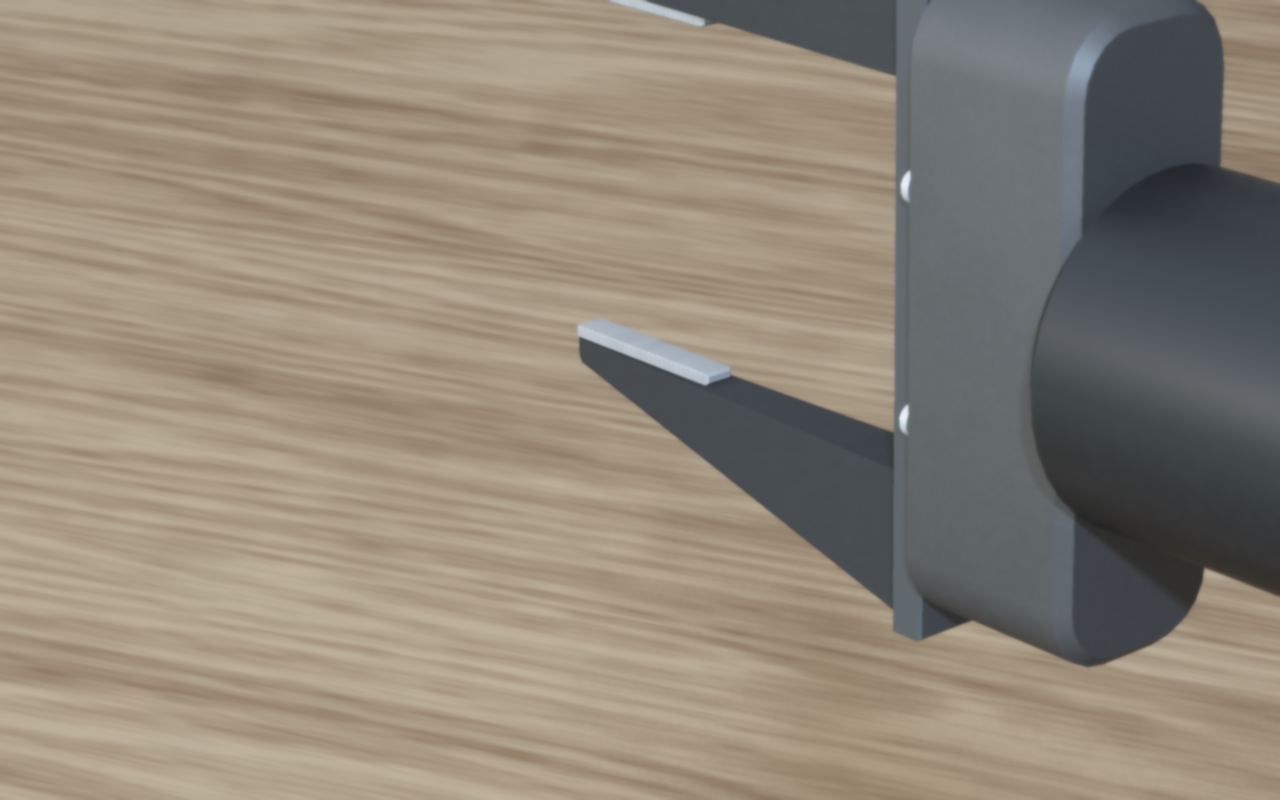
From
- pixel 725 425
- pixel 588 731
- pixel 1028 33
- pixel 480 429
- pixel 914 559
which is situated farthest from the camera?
pixel 480 429

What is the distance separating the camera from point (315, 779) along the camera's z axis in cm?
173.5

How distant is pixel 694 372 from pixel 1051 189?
10.2 centimetres

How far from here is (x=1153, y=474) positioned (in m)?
0.461

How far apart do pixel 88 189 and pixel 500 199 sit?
9.38 inches

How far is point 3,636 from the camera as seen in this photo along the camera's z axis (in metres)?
1.826

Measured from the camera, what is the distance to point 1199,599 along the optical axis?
69.00 inches

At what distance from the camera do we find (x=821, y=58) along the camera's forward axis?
2077mm

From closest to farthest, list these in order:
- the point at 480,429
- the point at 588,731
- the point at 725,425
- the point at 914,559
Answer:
1. the point at 914,559
2. the point at 725,425
3. the point at 588,731
4. the point at 480,429

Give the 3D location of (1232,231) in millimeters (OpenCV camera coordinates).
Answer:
(74, -21, 461)

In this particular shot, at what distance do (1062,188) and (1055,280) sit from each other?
12mm

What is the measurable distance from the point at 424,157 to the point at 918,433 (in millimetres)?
1561

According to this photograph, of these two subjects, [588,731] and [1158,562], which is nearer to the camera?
[1158,562]

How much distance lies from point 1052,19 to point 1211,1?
1630 millimetres

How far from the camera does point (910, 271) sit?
0.501 metres

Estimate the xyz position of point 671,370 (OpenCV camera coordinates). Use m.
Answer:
(0.005, -0.005, 0.569)

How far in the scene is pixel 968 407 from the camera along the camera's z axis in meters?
0.499

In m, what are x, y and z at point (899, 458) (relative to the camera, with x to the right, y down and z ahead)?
(0.037, 0.008, 0.519)

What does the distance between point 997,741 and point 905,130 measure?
1.225 meters

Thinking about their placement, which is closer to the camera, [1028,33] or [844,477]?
[1028,33]

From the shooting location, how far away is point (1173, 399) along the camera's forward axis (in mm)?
455

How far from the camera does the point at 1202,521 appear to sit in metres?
0.458

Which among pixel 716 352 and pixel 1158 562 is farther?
pixel 716 352
